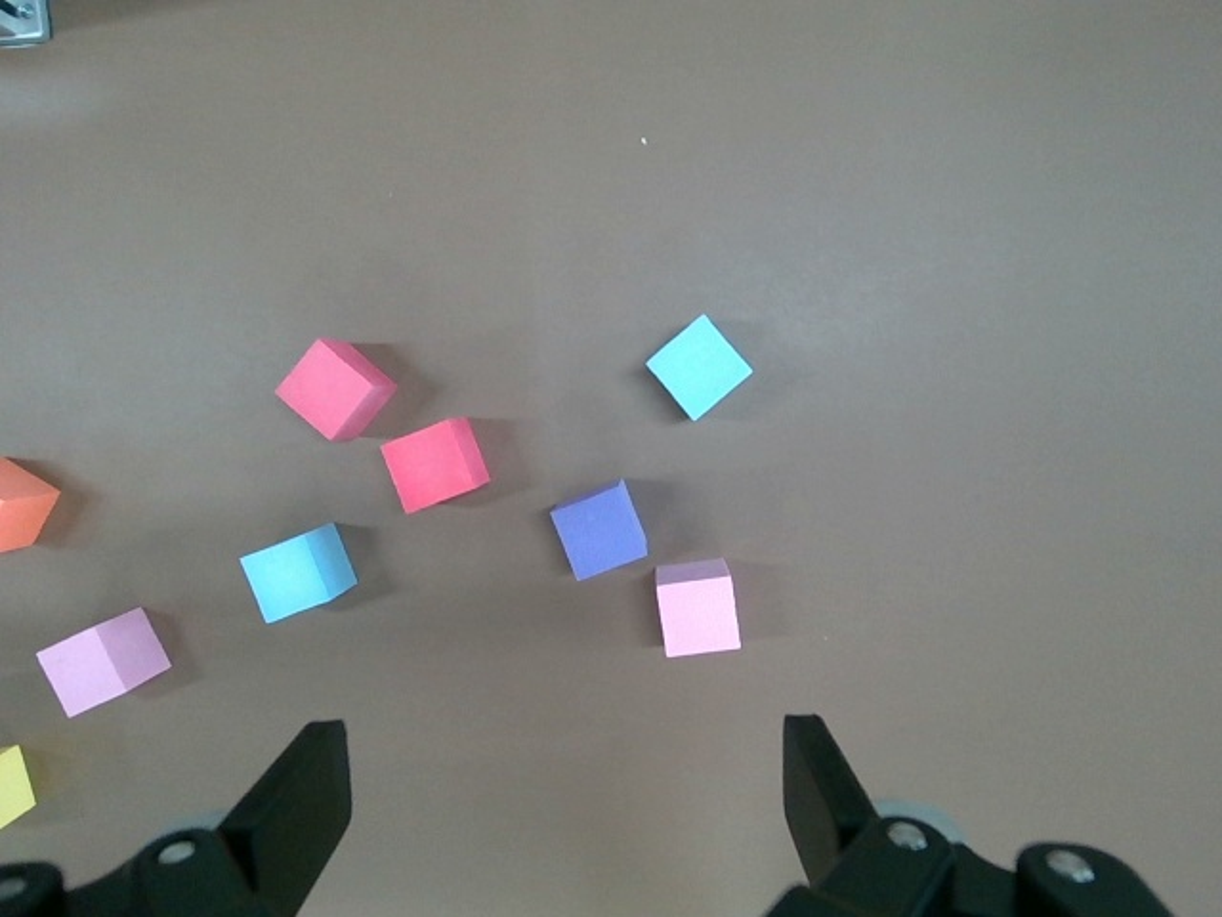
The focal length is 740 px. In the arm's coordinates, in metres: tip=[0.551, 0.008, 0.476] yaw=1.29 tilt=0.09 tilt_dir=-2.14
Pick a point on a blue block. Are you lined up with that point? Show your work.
Blue block: at (697, 367)
Spot straight below the gripper: (645, 479)
Gap right in the image ~ 0.043 m
Gap up in the image ~ 0.094 m
Image right, in the arm's axes = (cos(yaw), sin(yaw)) = (cos(1.29), sin(1.29)) = (0.277, 0.961)
Image up, in the arm's axes = (-sin(yaw), cos(yaw)) = (-0.961, 0.277)
Move = gap right * image right + gap up * image up = 0.043 * (0.277, 0.961) + 0.094 * (-0.961, 0.277) = (-0.078, 0.067) m
Goal = tip + move = (0.551, 0.008) + (-0.078, 0.067) = (0.473, 0.075) m
Length of the move = sqrt((-0.078)**2 + 0.067**2) = 0.103 m
Lined up (within 0.02 m)? 0.103 >= 0.02, so no
